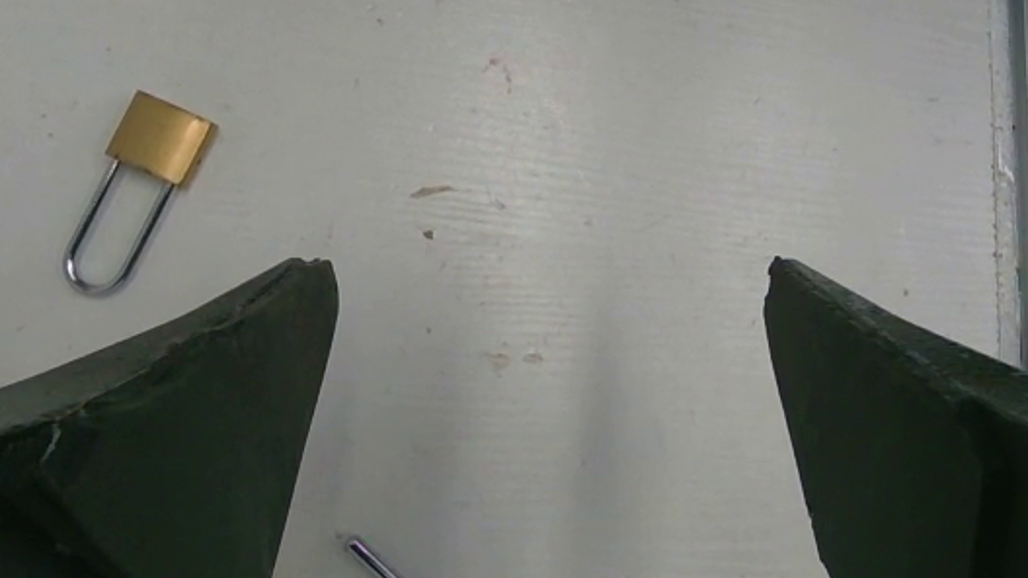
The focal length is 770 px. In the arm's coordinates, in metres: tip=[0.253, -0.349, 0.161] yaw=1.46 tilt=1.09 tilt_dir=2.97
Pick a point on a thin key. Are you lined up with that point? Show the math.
Thin key: at (359, 549)
Going straight down, the gripper lands at: (510, 313)
Offset right in the image ~ -0.051 m
Offset up in the image ~ -0.082 m
Image right, in the arm's axes = (cos(yaw), sin(yaw)) = (cos(1.46), sin(1.46)) = (0.111, 0.994)
Image up, in the arm's axes = (-sin(yaw), cos(yaw)) = (-0.994, 0.111)
Move = offset right * image right + offset up * image up = -0.051 * (0.111, 0.994) + (-0.082) * (-0.994, 0.111) = (0.076, -0.060) m
New position = tip + move = (0.253, -0.349) + (0.076, -0.060) = (0.329, -0.409) m
Distance to move = sqrt(0.076**2 + (-0.060)**2) = 0.097 m
Lined up (within 0.02 m)? 0.097 >= 0.02, so no
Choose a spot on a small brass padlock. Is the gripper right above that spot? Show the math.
Small brass padlock: at (160, 139)
Going straight down, the gripper lands at: (510, 313)
Offset right in the image ~ -0.126 m
Offset up in the image ~ 0.059 m
Image right, in the arm's axes = (cos(yaw), sin(yaw)) = (cos(1.46), sin(1.46)) = (0.111, 0.994)
Image up, in the arm's axes = (-sin(yaw), cos(yaw)) = (-0.994, 0.111)
Move = offset right * image right + offset up * image up = -0.126 * (0.111, 0.994) + 0.059 * (-0.994, 0.111) = (-0.073, -0.119) m
New position = tip + move = (0.253, -0.349) + (-0.073, -0.119) = (0.180, -0.468) m
Distance to move = sqrt((-0.073)**2 + (-0.119)**2) = 0.140 m
Lined up (within 0.02 m)? 0.140 >= 0.02, so no
